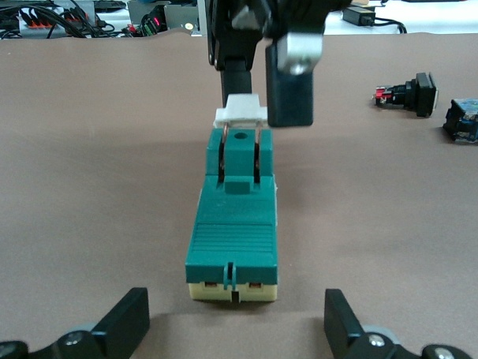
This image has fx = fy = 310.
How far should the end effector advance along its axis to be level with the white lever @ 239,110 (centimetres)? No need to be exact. Around 6 centimetres
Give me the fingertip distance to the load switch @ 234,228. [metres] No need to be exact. Around 0.04 metres
